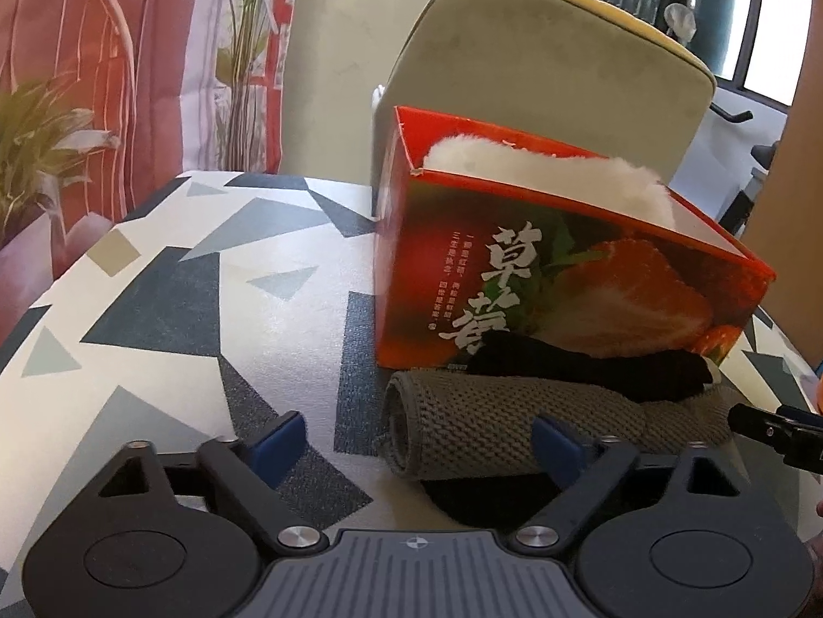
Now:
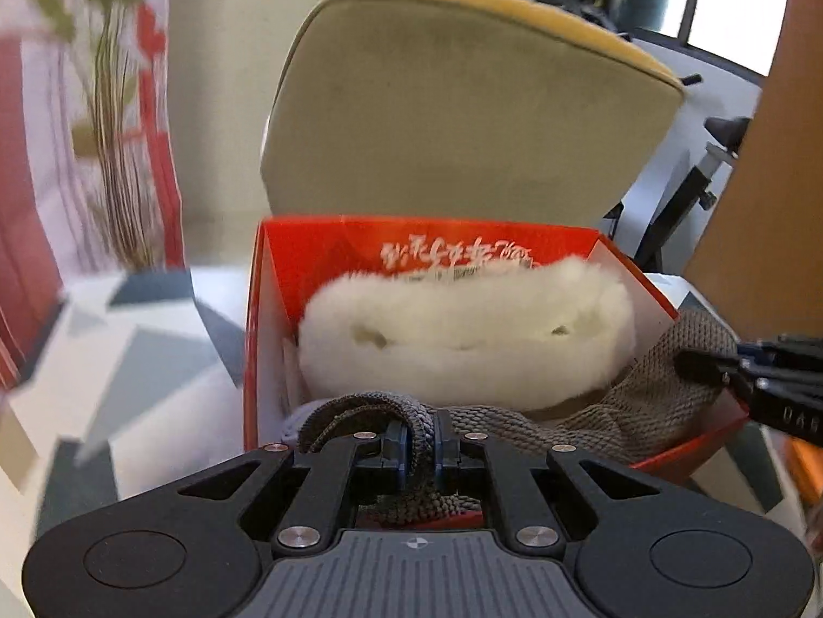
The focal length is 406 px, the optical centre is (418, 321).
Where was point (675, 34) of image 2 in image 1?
[731, 77]
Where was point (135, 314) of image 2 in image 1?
[252, 191]
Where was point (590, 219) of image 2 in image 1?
hidden
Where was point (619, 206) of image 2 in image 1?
hidden
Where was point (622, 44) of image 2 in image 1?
[661, 35]
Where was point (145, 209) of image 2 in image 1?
[255, 145]
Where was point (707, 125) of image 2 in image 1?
[753, 152]
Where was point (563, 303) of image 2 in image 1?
[617, 186]
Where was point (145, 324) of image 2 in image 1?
[262, 196]
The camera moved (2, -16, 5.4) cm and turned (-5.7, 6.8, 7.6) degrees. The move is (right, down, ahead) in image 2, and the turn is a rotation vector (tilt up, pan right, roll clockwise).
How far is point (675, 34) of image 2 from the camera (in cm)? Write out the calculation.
Same point in image 1: (731, 77)
Lens distortion: too large to triangulate
Estimated depth ~ 105.2 cm
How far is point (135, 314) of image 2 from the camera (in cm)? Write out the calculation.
Same point in image 1: (252, 191)
Lens distortion: too large to triangulate
Estimated depth ~ 34.3 cm
